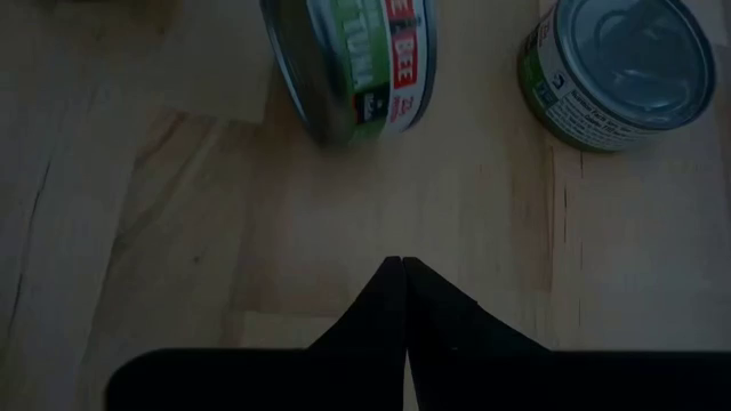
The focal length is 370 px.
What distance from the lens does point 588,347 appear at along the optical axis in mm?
164

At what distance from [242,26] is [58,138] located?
8.9cm

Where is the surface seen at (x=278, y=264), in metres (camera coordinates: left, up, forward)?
(0.036, -0.023, 0.147)

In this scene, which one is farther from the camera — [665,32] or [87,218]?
[665,32]

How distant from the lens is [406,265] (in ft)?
0.321

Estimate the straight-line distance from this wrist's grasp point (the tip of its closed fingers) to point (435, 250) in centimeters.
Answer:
5.6

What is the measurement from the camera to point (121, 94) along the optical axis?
0.153 m

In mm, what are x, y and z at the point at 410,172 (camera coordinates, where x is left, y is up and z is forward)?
(-19, 16, 169)

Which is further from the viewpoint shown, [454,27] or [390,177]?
[454,27]

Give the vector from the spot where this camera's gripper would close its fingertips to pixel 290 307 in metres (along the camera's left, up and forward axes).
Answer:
(0.041, -0.021, 0.035)

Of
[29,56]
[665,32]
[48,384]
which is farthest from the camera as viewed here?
[665,32]

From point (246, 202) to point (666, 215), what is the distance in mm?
209

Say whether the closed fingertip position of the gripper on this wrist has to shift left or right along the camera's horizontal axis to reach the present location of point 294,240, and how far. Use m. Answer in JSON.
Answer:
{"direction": "left", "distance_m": 0.041}

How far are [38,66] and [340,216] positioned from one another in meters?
0.137

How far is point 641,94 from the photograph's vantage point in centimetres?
16.6

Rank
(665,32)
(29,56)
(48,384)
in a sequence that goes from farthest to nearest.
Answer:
(665,32), (29,56), (48,384)

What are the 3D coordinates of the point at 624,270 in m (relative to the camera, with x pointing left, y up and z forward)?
(-0.124, -0.030, 0.177)

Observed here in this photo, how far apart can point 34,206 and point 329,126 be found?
0.371 feet

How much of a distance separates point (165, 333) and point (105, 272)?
32 mm

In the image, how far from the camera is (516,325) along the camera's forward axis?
160mm

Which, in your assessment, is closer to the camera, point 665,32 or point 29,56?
point 29,56

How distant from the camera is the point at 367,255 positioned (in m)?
0.155

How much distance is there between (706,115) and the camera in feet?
0.704

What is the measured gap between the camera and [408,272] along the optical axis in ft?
0.302

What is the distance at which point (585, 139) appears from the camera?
0.181 m

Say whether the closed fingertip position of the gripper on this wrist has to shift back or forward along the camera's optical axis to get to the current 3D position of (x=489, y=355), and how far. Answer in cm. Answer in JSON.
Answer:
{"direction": "back", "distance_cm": 5.6}

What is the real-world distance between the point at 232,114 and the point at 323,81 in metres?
0.060
